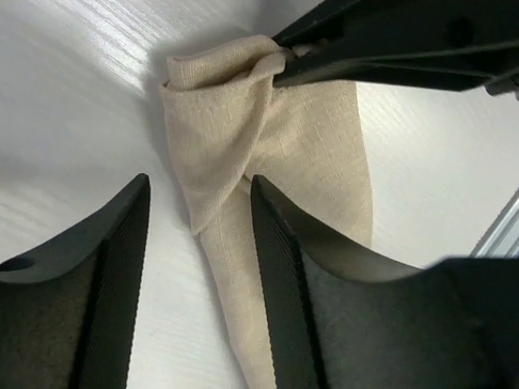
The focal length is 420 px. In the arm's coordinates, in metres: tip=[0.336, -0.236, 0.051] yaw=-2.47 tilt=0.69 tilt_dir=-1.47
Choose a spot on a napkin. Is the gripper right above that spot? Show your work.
Napkin: at (229, 122)
Spot straight below the gripper: (169, 157)
Gap right in the image ~ 0.022 m
Gap up in the image ~ 0.015 m
Image right, in the arm's axes = (cos(yaw), sin(yaw)) = (cos(-2.47), sin(-2.47)) = (-0.783, -0.622)
Image up, in the arm's axes = (-sin(yaw), cos(yaw)) = (0.622, -0.783)
Move = gap right * image right + gap up * image up = 0.022 * (-0.783, -0.622) + 0.015 * (0.622, -0.783) = (-0.008, -0.025) m
New position = tip + move = (0.336, -0.236) + (-0.008, -0.025) = (0.328, -0.261) m
Length of the move = sqrt((-0.008)**2 + (-0.025)**2) = 0.026 m
Lined up (within 0.02 m)? 0.026 >= 0.02, so no
